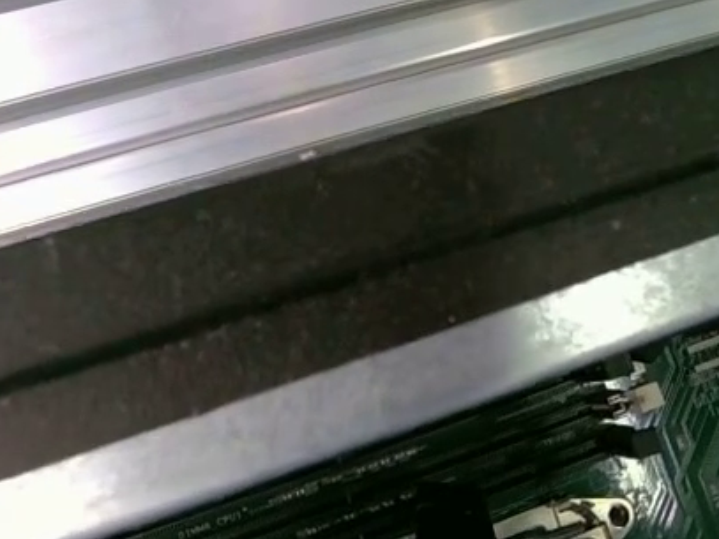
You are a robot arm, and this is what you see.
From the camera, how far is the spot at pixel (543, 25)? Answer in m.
The camera is 0.24 m from the spot at pixel (543, 25).

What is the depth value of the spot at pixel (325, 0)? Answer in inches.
It's roughly 9 in from the lens.

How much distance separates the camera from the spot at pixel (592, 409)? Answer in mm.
I'd say 188 mm.

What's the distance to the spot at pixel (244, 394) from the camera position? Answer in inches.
I'd estimate 2 in.

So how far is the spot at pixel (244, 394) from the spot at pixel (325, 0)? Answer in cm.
Close to 21 cm.

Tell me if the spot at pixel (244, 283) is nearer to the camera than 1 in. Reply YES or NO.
NO

